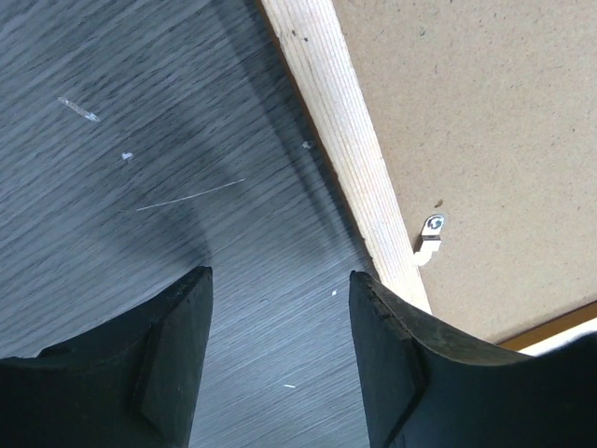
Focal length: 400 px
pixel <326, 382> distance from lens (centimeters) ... 21.9
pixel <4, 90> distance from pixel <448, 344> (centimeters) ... 12.3
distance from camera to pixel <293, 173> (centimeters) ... 13.7
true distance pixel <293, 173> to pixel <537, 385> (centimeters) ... 10.3
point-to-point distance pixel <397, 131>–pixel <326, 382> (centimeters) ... 14.7
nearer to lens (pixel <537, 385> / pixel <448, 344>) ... pixel <537, 385>
